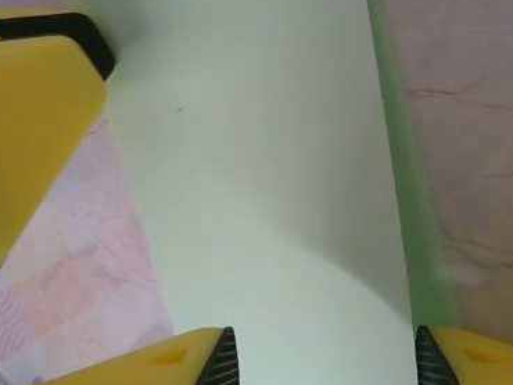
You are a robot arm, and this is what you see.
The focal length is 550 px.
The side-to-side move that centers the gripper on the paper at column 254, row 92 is 1.3 centimeters left.
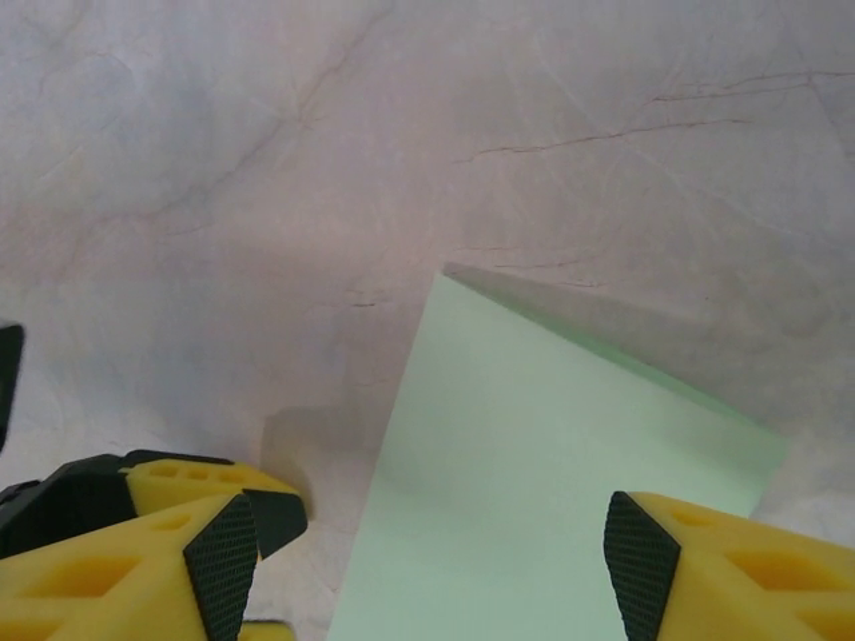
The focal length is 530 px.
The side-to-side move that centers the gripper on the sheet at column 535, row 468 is 3.0 centimeters right.
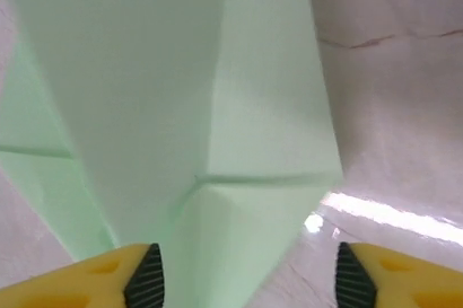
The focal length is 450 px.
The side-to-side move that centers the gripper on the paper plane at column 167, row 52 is 2.4 centimeters left.
